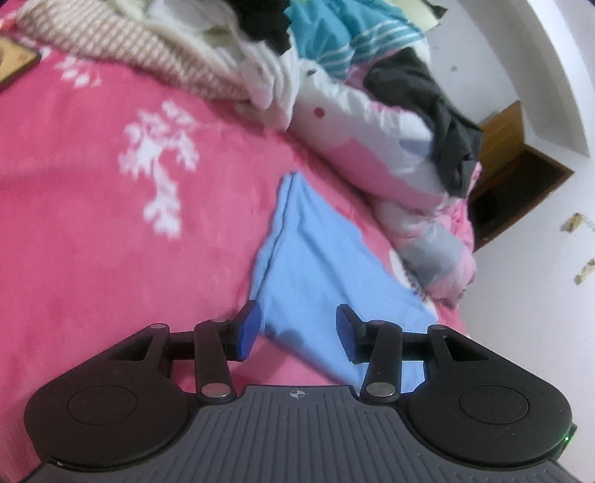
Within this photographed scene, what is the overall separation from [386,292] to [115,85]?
0.43m

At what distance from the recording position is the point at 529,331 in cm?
123.8

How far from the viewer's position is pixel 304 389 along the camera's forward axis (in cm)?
6.2

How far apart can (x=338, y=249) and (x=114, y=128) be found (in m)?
0.28

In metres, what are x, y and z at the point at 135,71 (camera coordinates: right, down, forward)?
(-0.165, -0.176, 0.206)

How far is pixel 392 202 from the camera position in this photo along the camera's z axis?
22.95 inches

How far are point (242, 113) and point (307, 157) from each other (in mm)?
169

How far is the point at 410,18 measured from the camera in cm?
144.4

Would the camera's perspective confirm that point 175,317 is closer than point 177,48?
Yes

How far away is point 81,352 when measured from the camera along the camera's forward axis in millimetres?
77

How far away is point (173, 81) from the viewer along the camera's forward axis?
25.2cm

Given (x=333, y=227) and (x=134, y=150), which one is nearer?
(x=134, y=150)

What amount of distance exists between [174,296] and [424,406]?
12.2 cm

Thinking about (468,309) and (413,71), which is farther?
(468,309)

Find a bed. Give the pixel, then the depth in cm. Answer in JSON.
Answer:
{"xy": [93, 223], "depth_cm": 10.9}

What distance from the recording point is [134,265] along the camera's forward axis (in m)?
0.12

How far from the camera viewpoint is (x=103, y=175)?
126 mm

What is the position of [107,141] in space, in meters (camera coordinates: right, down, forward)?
(-0.121, -0.065, 0.137)
